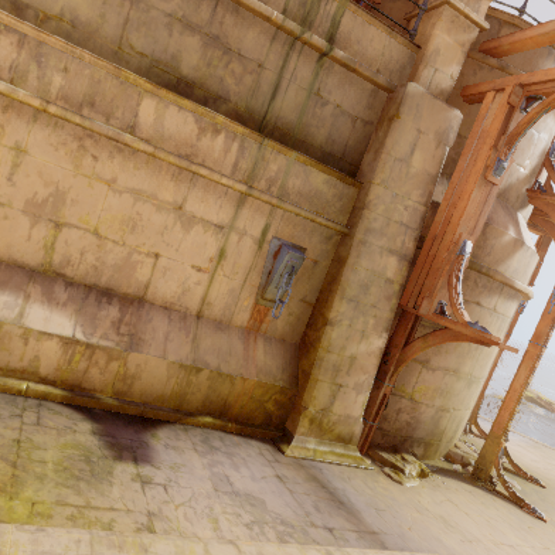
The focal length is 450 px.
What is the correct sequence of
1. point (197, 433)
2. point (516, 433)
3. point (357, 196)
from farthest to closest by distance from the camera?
point (516, 433)
point (357, 196)
point (197, 433)

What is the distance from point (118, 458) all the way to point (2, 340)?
5.95 feet

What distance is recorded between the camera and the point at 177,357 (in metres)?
5.60

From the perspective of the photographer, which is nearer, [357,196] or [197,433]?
[197,433]

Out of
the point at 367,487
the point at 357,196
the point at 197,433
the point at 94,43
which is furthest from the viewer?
the point at 357,196

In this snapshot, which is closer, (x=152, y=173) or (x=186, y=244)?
(x=152, y=173)

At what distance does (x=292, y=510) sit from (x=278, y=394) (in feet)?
5.81

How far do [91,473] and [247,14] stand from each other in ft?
18.0

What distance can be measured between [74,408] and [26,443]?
980 millimetres

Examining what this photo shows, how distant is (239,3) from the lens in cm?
552

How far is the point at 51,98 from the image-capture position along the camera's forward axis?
4.69 m

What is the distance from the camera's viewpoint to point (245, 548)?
3.81m

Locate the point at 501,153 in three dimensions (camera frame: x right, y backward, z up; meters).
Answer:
(2.98, -6.58, 1.67)

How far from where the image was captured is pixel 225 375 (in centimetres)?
592

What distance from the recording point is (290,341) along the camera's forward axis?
676 cm

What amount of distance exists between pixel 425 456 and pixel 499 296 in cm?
296

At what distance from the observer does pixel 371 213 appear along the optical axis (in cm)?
648

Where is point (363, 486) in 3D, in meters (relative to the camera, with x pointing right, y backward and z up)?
(1.08, -6.08, -2.73)

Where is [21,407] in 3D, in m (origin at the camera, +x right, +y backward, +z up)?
(-2.72, -4.51, -1.38)

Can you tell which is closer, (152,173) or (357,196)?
(152,173)

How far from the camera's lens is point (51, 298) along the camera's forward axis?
4.97 meters

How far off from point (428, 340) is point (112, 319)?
14.3 ft

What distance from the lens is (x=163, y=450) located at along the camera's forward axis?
485 centimetres
